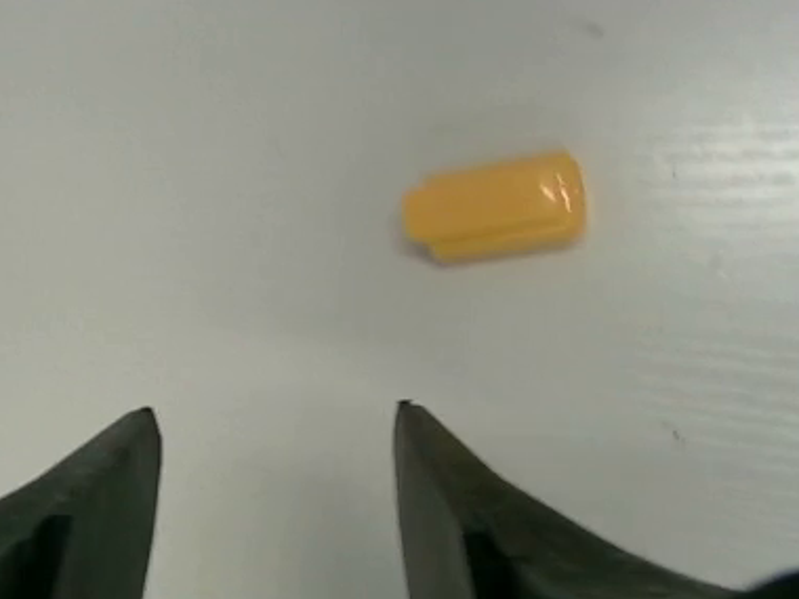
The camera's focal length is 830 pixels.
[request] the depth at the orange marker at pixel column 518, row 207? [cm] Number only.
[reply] 21.0
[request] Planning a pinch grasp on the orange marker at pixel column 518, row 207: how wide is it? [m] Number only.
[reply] 0.023
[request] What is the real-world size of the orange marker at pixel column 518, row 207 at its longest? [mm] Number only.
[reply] 46
